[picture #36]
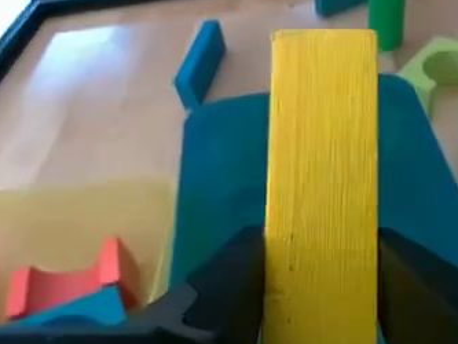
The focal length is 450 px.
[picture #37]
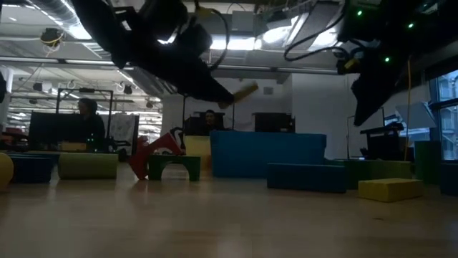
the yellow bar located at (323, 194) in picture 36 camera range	10 cm
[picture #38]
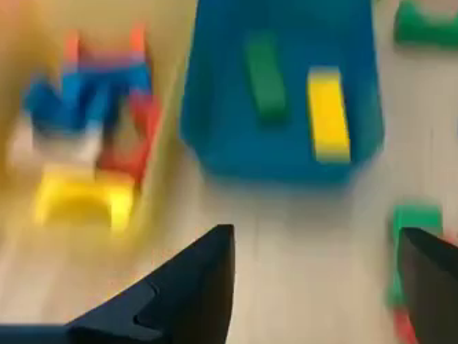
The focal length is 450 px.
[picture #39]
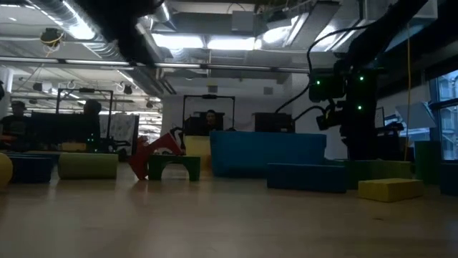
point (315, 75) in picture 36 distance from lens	10 cm
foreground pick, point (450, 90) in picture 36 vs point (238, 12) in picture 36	point (450, 90) in picture 36
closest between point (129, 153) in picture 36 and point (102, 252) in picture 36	point (102, 252) in picture 36
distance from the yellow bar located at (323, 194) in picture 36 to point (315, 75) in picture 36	3 cm
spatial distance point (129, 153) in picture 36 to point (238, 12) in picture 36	21 cm
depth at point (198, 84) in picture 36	37 cm
